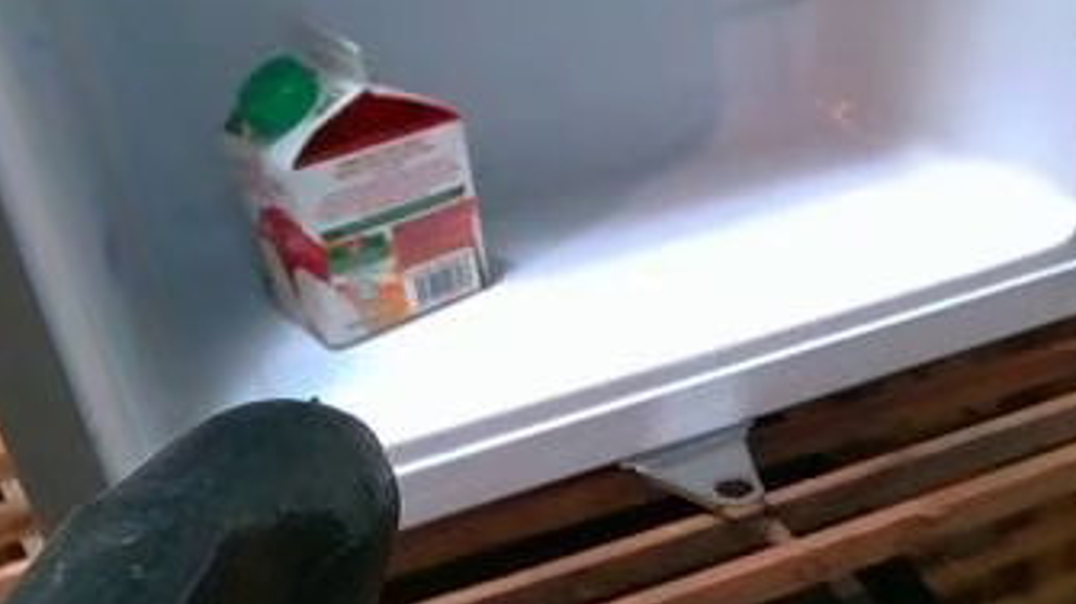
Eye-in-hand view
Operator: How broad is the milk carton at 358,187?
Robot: 8.0 centimetres
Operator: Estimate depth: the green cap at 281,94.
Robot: 45.5 centimetres
